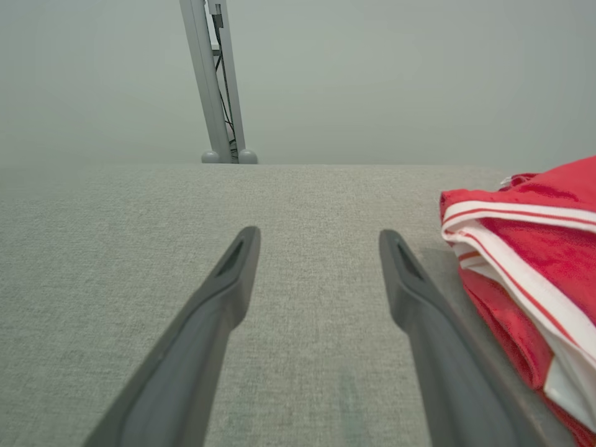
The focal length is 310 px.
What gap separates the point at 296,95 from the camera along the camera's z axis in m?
0.595

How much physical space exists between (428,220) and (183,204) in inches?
8.64

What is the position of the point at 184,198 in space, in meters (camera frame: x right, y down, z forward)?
(-0.105, -0.023, 0.294)

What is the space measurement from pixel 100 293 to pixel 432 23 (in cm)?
60.9

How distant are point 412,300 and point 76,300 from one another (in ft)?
0.686

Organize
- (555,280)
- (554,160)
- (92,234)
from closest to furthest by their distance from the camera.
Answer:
(555,280)
(92,234)
(554,160)

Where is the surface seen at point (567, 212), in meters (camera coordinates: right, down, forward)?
(0.143, -0.006, 0.149)

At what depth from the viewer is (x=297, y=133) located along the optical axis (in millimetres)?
642

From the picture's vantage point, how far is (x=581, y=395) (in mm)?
121

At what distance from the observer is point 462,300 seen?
190 millimetres

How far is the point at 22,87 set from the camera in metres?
0.592

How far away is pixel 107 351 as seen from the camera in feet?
0.562

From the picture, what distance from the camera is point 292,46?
1.778 ft

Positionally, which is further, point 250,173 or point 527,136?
point 527,136

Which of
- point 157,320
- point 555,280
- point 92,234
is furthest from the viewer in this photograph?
point 92,234

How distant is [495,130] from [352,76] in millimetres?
322

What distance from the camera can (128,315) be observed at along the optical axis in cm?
18.9

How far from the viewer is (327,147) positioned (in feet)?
2.150

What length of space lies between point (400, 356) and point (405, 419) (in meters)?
0.031

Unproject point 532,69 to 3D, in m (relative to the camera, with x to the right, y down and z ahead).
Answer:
(0.442, -0.290, 0.528)

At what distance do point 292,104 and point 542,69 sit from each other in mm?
482

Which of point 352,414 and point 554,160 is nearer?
point 352,414
